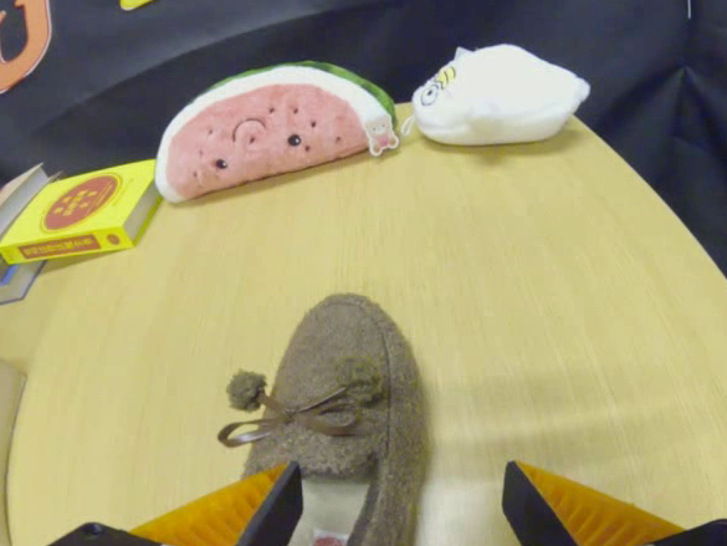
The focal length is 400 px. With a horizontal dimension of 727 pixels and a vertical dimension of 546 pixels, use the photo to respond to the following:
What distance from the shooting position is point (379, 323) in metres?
0.220

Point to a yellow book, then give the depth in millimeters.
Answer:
[82, 212], 455 millimeters

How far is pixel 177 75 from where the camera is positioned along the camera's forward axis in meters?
0.621

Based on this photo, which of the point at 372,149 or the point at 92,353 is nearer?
the point at 92,353

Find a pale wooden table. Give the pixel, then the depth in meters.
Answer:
(604, 336), 0.216 meters

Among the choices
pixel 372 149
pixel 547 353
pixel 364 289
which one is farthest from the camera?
pixel 372 149

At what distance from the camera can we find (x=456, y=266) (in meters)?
0.296

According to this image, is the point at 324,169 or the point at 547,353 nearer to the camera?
the point at 547,353

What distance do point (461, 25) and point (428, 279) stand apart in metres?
0.613

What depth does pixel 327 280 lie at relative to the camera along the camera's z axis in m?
0.319

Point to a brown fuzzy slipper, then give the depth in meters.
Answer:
[356,423], 0.173 meters

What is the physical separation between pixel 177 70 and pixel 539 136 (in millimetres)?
664

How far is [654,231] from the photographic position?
0.888 ft

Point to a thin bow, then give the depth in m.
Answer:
(306, 419), 0.176 m

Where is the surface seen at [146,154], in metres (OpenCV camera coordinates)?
(-0.477, -0.294, 0.738)

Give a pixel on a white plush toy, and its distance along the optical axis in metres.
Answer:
(498, 96), 0.358 metres

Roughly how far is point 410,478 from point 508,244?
215 mm

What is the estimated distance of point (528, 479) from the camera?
113mm

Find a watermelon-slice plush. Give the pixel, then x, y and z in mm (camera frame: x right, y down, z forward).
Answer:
(269, 131), at (-110, -183, 419)

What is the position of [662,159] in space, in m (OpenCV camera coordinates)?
(0.669, -0.315, 0.692)

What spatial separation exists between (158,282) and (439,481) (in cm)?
34.3

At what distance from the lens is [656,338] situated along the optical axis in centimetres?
20.1

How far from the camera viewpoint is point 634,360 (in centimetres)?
19.6
